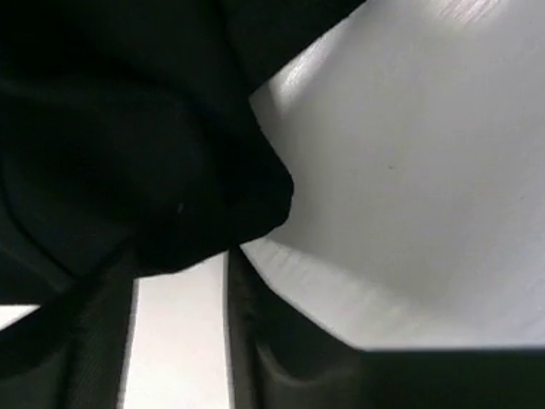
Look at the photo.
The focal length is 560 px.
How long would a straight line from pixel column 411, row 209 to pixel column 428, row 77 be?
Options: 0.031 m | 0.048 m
0.031 m
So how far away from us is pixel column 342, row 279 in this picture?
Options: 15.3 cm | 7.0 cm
15.3 cm
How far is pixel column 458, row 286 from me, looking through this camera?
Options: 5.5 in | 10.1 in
5.5 in
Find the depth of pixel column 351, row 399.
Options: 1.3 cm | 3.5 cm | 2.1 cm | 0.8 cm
3.5 cm
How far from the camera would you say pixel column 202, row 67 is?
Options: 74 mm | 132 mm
132 mm
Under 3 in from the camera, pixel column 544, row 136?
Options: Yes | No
No
